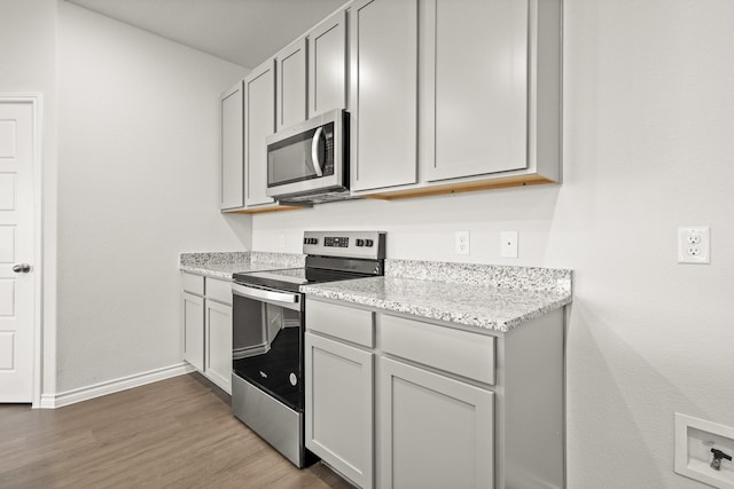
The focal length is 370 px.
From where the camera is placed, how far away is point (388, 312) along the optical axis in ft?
4.61

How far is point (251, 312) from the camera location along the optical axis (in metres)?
2.16

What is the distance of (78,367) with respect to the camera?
2.59 m

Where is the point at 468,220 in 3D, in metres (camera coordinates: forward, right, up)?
(1.83, 0.50, 0.12)

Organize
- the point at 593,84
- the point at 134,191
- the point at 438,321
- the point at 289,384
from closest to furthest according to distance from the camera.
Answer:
the point at 438,321
the point at 593,84
the point at 289,384
the point at 134,191

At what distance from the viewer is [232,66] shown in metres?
3.38

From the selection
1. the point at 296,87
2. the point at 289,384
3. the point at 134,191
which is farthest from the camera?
the point at 134,191

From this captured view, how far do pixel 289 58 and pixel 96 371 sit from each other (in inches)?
101

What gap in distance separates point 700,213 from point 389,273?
1.38m

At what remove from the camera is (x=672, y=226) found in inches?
50.9

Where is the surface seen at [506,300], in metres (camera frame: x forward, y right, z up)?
(1.39, 0.52, -0.21)

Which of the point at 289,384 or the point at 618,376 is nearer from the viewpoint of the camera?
the point at 618,376

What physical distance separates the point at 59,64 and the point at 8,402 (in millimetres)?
2290

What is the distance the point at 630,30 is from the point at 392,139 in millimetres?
987

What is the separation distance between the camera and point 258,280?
2084 mm

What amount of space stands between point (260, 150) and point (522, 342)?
2.27 metres

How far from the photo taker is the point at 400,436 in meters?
1.38

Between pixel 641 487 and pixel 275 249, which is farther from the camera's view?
pixel 275 249

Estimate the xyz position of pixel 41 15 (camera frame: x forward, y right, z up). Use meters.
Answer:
(2.48, -2.15, 1.52)

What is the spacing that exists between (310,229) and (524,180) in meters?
1.67

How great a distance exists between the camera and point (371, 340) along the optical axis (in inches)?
57.7

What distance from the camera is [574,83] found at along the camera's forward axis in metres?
1.51

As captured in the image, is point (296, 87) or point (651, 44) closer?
point (651, 44)
